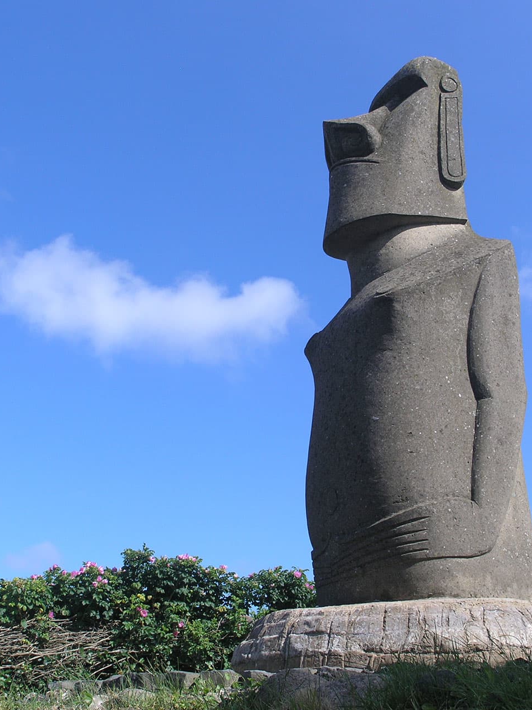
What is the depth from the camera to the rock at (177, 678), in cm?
632.8
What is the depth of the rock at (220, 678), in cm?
627.3
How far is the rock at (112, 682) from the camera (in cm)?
711.7
